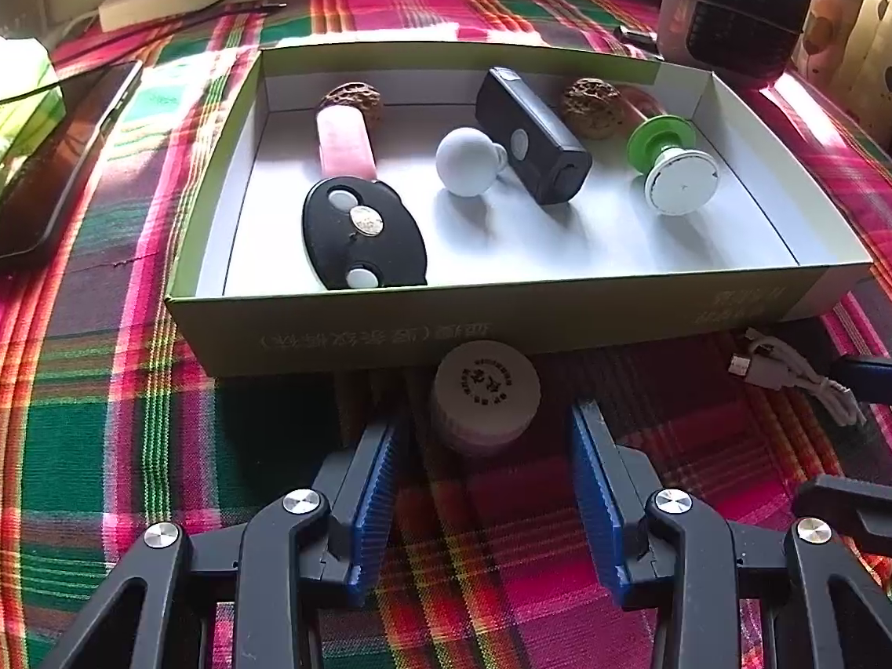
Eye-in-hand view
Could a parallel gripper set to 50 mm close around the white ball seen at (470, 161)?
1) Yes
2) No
1)
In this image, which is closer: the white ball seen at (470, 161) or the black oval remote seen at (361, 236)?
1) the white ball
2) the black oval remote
2)
